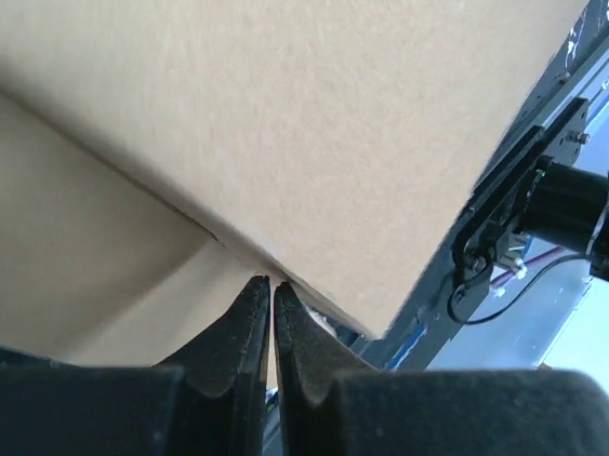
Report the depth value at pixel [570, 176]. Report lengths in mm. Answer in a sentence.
The depth of pixel [570, 176] is 368 millimeters.
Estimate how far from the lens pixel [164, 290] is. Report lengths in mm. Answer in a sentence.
From the look of it, pixel [164, 290] is 158 millimeters from the camera.
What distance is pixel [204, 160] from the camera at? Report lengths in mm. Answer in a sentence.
From where the picture was taken, pixel [204, 160] is about 117 millimeters away.
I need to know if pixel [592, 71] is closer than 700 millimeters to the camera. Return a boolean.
True
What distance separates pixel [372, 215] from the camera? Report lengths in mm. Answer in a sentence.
The range from the camera to pixel [372, 215] is 155 millimeters.
